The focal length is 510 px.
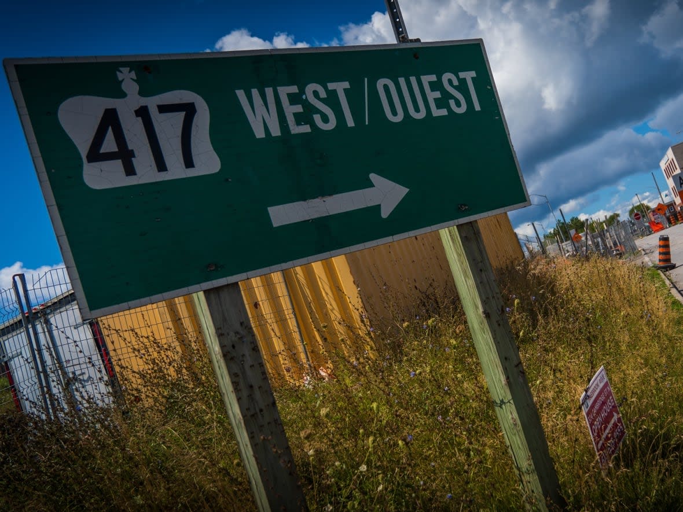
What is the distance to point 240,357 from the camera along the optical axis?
199 centimetres

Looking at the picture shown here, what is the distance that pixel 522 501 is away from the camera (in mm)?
2744

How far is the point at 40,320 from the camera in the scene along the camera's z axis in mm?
8375

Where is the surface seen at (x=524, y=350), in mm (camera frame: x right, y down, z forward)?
(1934, 1002, 5418)

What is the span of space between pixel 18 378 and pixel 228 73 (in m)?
11.7

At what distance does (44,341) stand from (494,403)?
38.0ft

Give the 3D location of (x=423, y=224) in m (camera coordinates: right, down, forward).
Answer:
(0.41, -0.16, 2.56)

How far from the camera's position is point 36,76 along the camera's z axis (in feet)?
6.07

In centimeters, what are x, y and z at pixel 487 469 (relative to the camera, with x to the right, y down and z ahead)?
(95, 138, 333)

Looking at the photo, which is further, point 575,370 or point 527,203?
point 575,370

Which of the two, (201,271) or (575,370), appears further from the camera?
(575,370)

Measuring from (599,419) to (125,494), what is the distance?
2.99 metres

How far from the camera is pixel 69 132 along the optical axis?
1.83m

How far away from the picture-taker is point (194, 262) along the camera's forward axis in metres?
1.95

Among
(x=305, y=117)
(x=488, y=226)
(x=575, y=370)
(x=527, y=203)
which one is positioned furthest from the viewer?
(x=488, y=226)

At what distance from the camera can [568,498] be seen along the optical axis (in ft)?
9.45

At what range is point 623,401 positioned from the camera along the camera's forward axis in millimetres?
3881

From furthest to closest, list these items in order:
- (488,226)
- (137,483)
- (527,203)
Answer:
(488,226) → (137,483) → (527,203)

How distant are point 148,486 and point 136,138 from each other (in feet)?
7.31

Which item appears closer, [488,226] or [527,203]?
[527,203]

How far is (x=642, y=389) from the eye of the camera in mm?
4227

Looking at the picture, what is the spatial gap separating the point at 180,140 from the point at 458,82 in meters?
1.64

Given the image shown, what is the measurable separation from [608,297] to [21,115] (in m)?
7.64
